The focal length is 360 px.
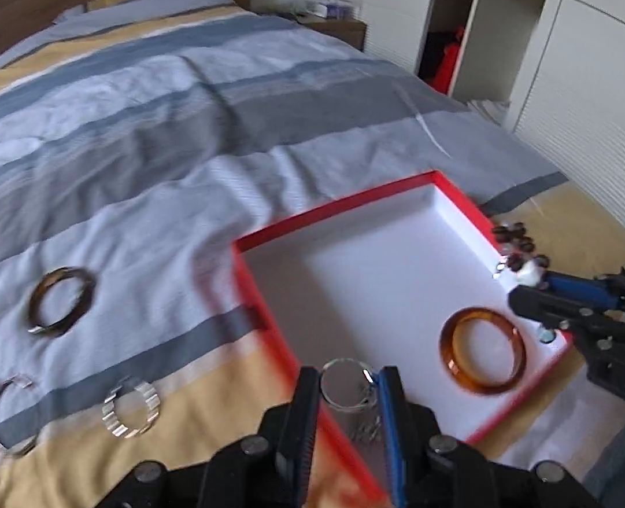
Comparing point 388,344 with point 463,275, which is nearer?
point 388,344

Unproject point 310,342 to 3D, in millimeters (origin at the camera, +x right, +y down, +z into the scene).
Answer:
(-2, 64, 250)

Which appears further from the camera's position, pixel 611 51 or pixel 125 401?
pixel 611 51

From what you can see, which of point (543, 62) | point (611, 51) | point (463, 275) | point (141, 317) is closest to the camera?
point (141, 317)

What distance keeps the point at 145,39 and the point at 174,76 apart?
51.7 centimetres

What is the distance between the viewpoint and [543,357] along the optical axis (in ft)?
0.790

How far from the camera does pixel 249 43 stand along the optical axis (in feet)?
2.426

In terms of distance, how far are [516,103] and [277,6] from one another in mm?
1325

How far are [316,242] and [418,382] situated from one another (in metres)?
0.142

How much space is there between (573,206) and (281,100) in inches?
17.20

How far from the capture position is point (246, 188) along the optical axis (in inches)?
13.46

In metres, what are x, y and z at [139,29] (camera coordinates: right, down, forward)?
(-0.630, -0.797, 0.962)

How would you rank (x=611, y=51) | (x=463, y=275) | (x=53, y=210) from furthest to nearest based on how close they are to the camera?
(x=611, y=51), (x=53, y=210), (x=463, y=275)

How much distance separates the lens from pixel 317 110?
475 mm

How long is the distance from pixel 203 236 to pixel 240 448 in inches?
9.91

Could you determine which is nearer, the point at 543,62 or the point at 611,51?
the point at 611,51

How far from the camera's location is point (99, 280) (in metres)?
0.274

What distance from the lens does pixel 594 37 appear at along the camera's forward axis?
25.47 inches

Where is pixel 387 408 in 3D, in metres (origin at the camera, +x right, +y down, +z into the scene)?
(0.020, 0.042, 0.088)

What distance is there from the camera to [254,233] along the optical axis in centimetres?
26.3

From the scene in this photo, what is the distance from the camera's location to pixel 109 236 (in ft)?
1.008

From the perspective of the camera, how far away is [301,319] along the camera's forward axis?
0.859 feet

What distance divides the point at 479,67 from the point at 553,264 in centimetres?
134.6
